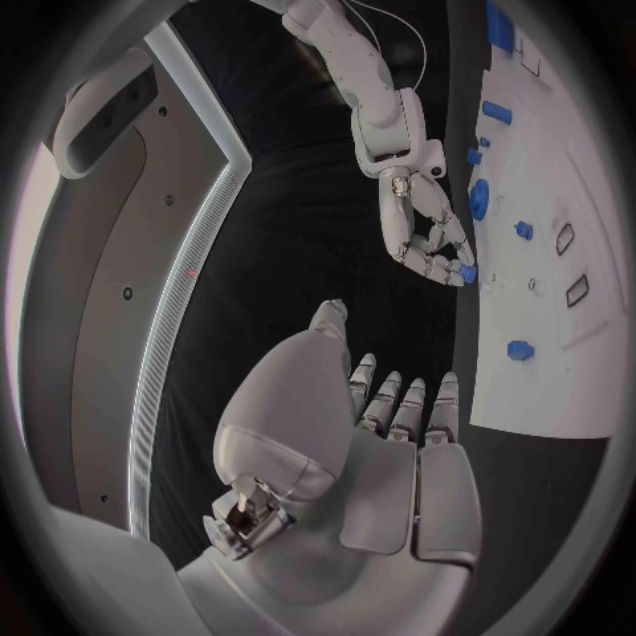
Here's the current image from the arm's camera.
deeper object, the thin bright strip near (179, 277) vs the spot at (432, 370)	thin bright strip near (179, 277)
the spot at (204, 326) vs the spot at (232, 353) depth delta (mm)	151
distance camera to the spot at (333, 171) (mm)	1009
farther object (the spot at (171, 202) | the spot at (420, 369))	spot at (171, 202)
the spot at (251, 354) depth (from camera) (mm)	800
